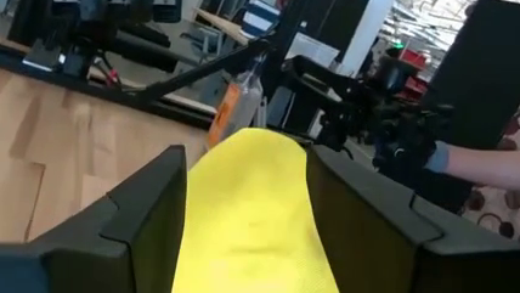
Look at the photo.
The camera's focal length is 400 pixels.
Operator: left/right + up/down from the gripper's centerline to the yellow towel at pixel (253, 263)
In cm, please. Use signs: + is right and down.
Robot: 2.2, 17.8
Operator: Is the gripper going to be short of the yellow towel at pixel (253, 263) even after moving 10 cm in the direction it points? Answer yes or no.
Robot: yes
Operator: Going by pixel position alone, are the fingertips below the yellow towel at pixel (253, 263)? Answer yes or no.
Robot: no
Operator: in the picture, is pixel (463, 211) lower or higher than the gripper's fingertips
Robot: lower
